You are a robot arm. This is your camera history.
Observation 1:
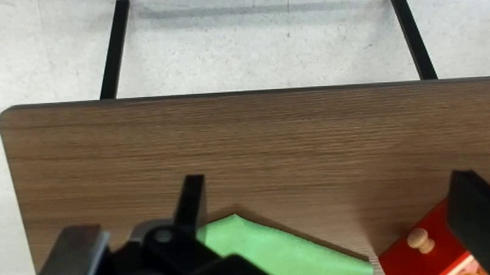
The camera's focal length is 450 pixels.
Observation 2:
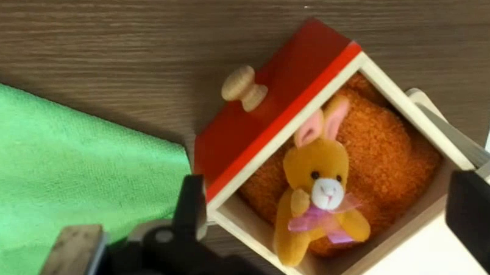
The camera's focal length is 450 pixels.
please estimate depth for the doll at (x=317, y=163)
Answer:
approximately 24.5 cm
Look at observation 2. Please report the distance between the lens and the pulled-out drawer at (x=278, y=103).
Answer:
approximately 24.4 cm
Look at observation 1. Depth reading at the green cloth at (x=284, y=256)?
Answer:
approximately 53.1 cm
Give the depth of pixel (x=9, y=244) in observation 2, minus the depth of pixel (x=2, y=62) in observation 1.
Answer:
-84.5 cm
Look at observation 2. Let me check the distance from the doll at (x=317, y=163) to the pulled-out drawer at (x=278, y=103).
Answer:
approximately 4.0 cm
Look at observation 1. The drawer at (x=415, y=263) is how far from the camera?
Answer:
approximately 48.6 cm
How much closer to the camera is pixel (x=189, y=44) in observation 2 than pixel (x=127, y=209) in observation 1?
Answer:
21.2 cm
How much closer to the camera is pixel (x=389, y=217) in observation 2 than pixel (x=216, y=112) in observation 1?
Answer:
19.1 cm
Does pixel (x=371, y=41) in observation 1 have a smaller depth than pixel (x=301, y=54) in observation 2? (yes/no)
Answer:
no
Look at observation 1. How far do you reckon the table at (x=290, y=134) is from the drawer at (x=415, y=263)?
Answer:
approximately 19.7 cm
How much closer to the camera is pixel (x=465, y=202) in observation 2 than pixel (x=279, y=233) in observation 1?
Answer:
38.4 cm
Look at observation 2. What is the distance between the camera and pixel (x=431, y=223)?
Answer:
approximately 23.2 cm
